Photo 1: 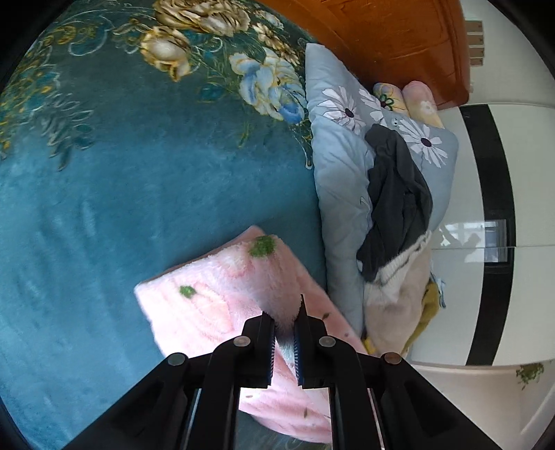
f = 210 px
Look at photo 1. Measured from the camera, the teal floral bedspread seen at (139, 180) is 7.1 inches away.
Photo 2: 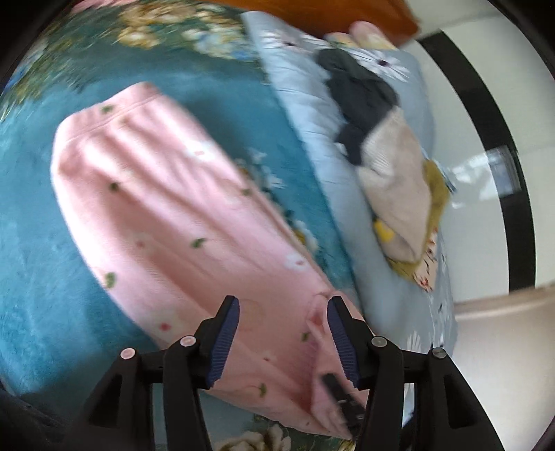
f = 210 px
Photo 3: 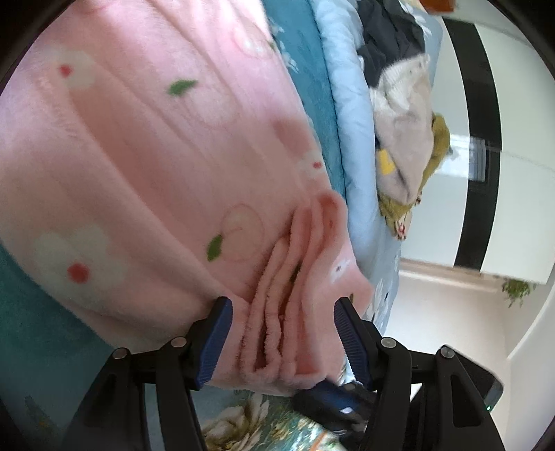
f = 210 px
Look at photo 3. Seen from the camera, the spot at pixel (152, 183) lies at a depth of 3.2 inches.
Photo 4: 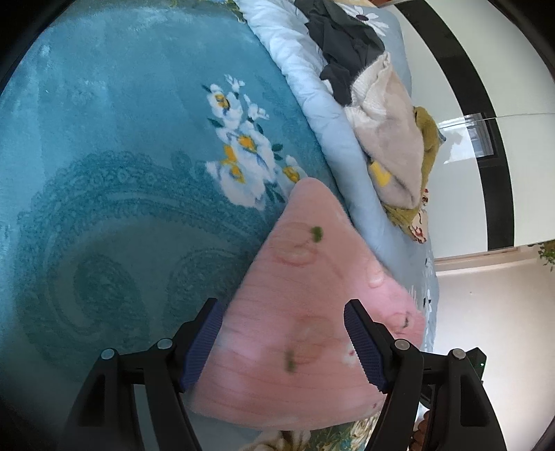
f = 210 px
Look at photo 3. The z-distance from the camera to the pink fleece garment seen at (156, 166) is 3.2 inches.
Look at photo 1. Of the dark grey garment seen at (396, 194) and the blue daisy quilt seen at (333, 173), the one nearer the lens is the blue daisy quilt.
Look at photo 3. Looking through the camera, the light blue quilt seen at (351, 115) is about 9.7 inches away.
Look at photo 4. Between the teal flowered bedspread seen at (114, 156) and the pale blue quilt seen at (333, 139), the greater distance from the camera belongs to the pale blue quilt.
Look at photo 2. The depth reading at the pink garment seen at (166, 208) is 8.3 inches.
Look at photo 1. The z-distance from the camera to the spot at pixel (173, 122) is 8.1 inches.
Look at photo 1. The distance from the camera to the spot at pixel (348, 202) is 14.8 inches.
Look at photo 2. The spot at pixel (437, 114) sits 32.0 inches from the camera.
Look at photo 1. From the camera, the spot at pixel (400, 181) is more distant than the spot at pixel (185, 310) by 11.8 inches.
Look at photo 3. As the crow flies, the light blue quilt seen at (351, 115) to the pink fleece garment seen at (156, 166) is 10.4 inches.
